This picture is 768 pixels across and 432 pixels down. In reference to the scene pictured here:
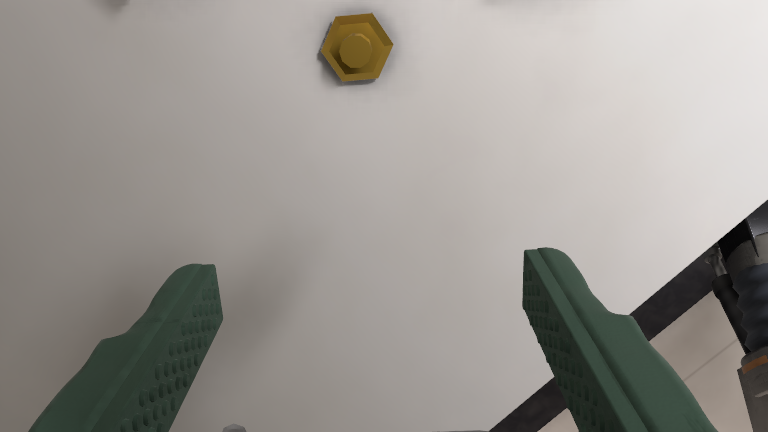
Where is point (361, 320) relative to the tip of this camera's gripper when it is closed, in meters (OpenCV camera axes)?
(-0.014, 0.064, 0.325)

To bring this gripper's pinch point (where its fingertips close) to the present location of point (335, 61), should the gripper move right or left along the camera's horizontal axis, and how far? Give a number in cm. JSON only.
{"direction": "left", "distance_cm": 2.8}

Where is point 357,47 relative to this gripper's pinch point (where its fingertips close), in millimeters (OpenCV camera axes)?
(-13, -122, 217)

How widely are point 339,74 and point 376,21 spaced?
4.2 cm

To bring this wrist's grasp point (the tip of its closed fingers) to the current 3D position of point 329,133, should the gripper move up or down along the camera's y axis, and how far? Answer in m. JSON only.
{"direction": "up", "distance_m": 0.077}

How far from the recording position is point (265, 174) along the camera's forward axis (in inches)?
17.80

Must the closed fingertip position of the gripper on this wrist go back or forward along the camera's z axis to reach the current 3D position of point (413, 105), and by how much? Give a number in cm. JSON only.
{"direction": "forward", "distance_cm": 26.8}

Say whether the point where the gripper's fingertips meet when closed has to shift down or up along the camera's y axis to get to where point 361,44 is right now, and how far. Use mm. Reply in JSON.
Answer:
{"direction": "up", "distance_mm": 124}

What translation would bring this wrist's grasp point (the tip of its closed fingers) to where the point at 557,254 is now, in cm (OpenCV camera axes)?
(4.7, -0.9, -1.0)

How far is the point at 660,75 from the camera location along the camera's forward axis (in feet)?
1.405

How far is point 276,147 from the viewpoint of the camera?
1.461ft

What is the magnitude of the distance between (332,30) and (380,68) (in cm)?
3.9

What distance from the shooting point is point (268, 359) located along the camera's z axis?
50.5cm

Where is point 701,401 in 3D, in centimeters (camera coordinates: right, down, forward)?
(73.4, 42.9, 144.9)

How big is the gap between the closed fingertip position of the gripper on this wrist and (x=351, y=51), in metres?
0.249

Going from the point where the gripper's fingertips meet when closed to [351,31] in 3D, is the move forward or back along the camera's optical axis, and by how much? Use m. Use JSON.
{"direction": "forward", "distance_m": 0.233}

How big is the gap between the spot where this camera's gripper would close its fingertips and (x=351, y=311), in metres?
0.328

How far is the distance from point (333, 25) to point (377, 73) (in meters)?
0.041

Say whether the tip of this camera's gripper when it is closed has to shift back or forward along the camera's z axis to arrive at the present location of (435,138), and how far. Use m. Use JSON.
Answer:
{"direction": "forward", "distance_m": 0.276}

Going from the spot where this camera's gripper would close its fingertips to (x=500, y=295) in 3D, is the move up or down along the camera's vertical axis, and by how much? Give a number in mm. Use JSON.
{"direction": "down", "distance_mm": 43}
